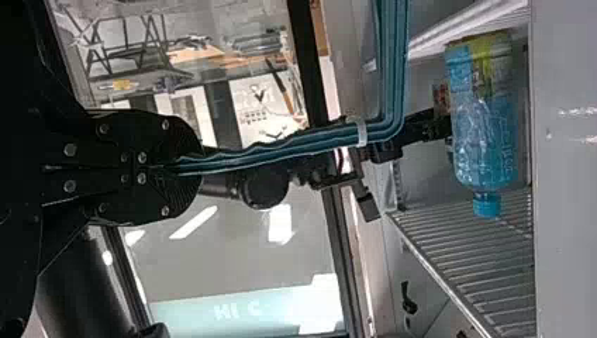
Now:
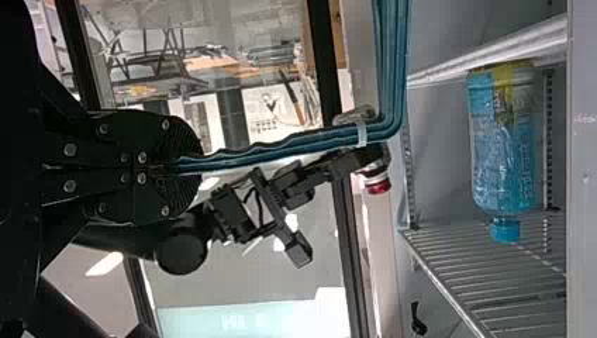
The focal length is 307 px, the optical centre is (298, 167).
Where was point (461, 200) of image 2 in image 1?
[445, 181]
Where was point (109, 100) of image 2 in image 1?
[85, 95]
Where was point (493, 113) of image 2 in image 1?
[472, 87]
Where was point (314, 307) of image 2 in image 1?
[307, 293]
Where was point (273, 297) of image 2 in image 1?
[265, 285]
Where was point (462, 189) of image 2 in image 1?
[446, 170]
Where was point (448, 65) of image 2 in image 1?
[424, 38]
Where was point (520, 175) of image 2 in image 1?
[500, 149]
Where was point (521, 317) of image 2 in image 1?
[504, 289]
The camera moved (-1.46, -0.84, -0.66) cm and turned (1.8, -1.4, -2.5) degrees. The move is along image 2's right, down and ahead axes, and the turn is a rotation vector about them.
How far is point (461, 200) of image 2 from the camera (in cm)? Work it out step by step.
Same point in image 1: (445, 181)
Lens distortion: small
Corrected for the turn = (445, 181) rotated by (-1.8, 1.4, 2.5) degrees = (454, 198)
Disparity in x = 454 - 461 = -7 px, too small to triangulate
Depth by eye: about 61.6 cm
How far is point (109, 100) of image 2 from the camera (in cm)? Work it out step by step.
Same point in image 1: (85, 95)
Lens distortion: small
Corrected for the turn = (85, 95) rotated by (-1.8, 1.4, 2.5) degrees = (100, 97)
Disparity in x = 100 - 109 = -9 px, too small to triangulate
Depth by eye: about 70.5 cm
